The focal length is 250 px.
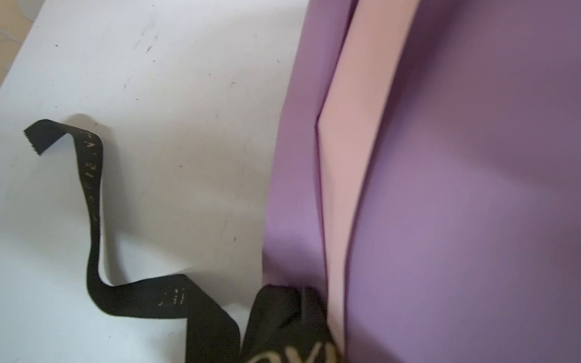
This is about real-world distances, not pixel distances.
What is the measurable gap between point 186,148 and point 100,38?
0.746 ft

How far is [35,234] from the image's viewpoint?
0.848ft

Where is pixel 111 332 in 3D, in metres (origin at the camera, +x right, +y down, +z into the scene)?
(-0.125, 0.098, 0.193)

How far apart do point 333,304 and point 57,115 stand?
0.372 metres

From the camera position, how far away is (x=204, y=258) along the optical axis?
0.571 feet

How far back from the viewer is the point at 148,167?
215mm

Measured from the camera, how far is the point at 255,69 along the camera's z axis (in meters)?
0.192

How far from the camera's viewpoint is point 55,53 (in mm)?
343

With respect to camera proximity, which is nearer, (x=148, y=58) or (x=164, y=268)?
(x=164, y=268)

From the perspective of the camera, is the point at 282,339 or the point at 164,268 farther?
the point at 164,268

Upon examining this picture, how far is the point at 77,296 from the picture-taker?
0.704 ft

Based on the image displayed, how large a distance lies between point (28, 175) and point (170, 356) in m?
0.269

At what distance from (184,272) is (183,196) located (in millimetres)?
50

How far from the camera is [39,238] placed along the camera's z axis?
0.254 meters

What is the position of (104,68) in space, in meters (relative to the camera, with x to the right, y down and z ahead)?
(-0.208, -0.120, 0.282)

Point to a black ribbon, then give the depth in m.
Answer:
(97, 211), 0.217 m

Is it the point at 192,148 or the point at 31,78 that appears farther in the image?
the point at 31,78

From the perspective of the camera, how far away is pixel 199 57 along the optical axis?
222 millimetres
